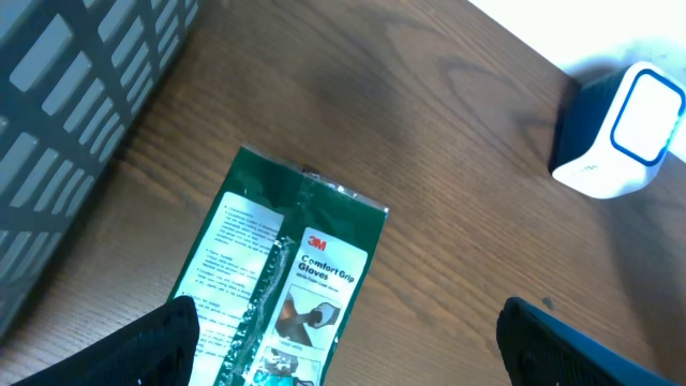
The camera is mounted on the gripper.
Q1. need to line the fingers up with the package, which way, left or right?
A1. Left

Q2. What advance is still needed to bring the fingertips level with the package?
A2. 0.143 m

